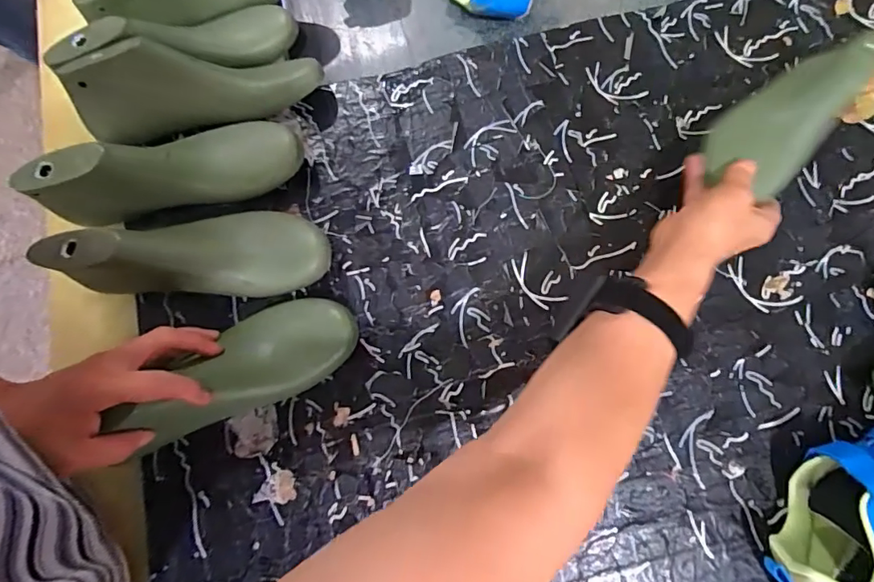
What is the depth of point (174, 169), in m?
0.426
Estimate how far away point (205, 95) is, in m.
0.460
